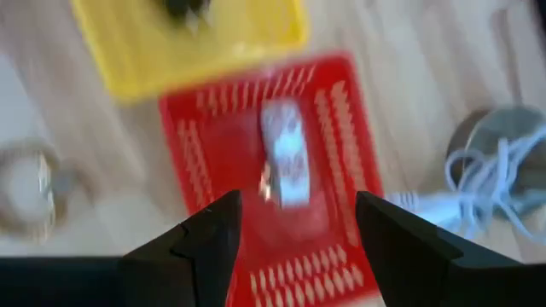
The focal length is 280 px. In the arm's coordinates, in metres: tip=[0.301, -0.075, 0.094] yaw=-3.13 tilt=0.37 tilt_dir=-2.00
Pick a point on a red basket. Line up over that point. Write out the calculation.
Red basket: pixel (302, 265)
Going straight down, the gripper lands at: (268, 177)
Gap right in the image ≈ 0.028 m
Gap up in the image ≈ -0.068 m
Image right, in the arm's axes = (cos(yaw), sin(yaw)) = (cos(-3.13), sin(-3.13)) = (-1.000, -0.012)
Image up, in the arm's axes = (-sin(yaw), cos(yaw)) = (0.012, -1.000)
Move = gap right · image right + gap up · image up = 0.028 · (-1.000, -0.012) + (-0.068) · (0.012, -1.000) = (-0.029, 0.068) m
Target = tip + move = (0.301, -0.075) + (-0.029, 0.068) = (0.272, -0.007) m
Distance to move = √((-0.029)² + 0.068²) = 0.074 m
Already lined up (within 0.02 m)? 0.074 ≥ 0.02, so no
